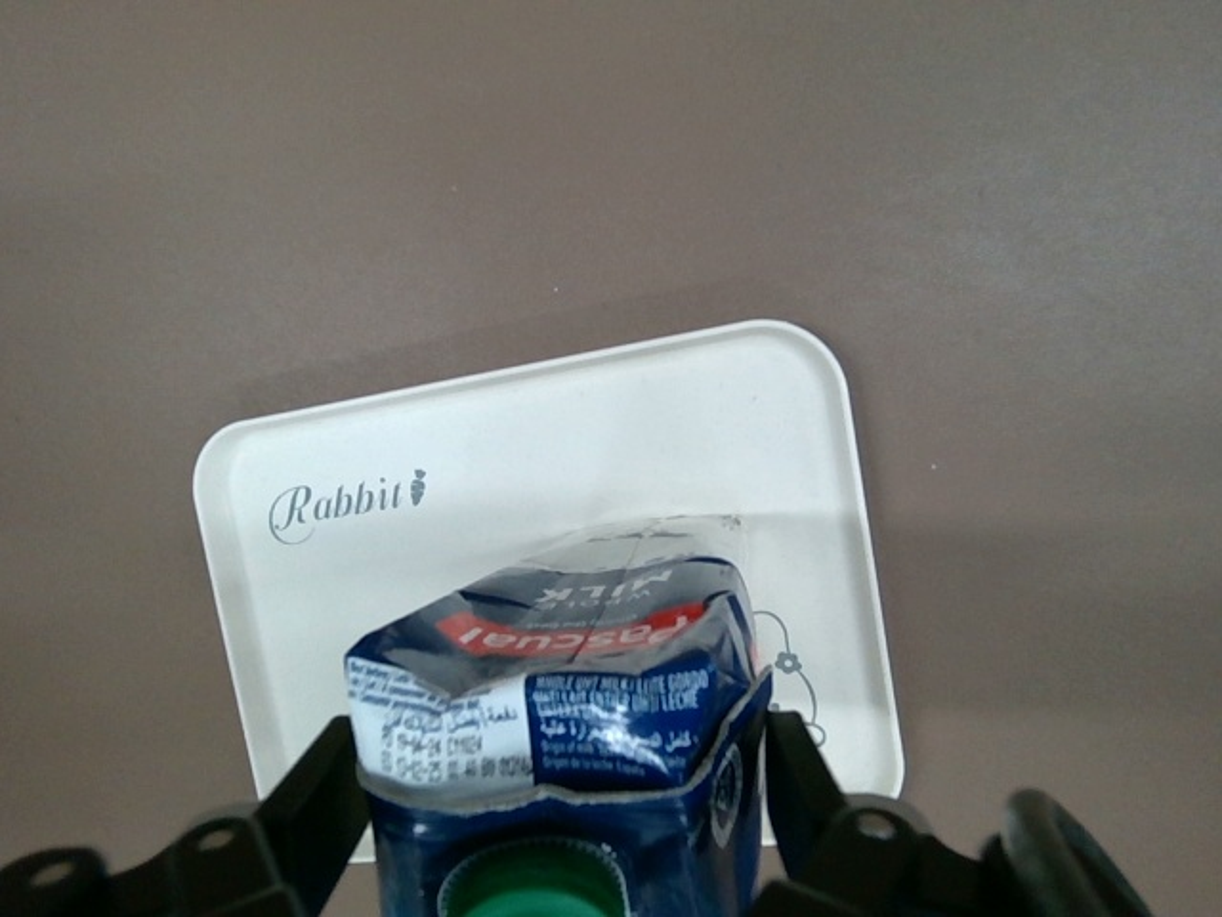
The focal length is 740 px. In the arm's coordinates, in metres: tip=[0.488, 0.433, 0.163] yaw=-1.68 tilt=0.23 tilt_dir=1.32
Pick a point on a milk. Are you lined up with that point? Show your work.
Milk: at (554, 738)
Spot straight below the gripper: (566, 730)
Offset right in the picture ≈ 0.011 m
Offset up in the picture ≈ 0.019 m
Picture right, in the arm's axes = (cos(yaw), sin(yaw)) = (cos(-1.68), sin(-1.68)) = (-0.109, -0.994)
Picture up, in the arm's axes = (-sin(yaw), cos(yaw)) = (0.994, -0.109)
Move = offset right * picture right + offset up * picture up = 0.011 * (-0.109, -0.994) + 0.019 * (0.994, -0.109) = (0.018, -0.013) m
Goal = tip + move = (0.488, 0.433) + (0.018, -0.013) = (0.506, 0.420) m
Distance to move = sqrt(0.018^2 + (-0.013)^2) = 0.022 m
Lined up (within 0.02 m)? 0.022 >= 0.02, so no
